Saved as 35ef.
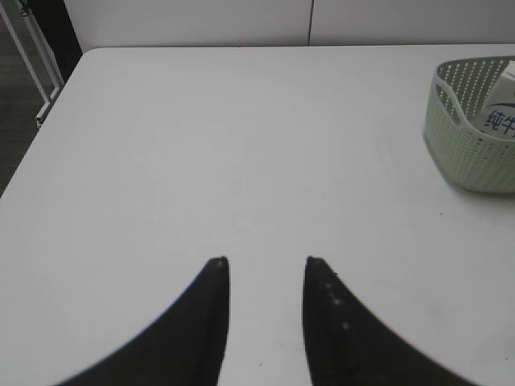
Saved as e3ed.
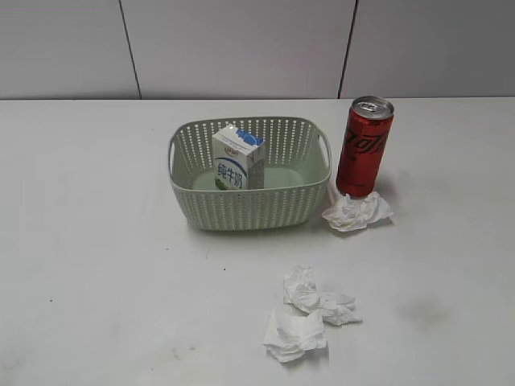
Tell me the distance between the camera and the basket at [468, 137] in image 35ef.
37.4 centimeters

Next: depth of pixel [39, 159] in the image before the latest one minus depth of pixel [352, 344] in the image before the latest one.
39.9 centimeters

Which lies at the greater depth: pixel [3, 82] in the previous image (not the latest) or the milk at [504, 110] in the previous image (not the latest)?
Pixel [3, 82] in the previous image (not the latest)

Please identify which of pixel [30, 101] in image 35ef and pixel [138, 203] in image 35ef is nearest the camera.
Pixel [138, 203] in image 35ef

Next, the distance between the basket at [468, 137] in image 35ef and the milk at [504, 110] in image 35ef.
8.6 centimeters

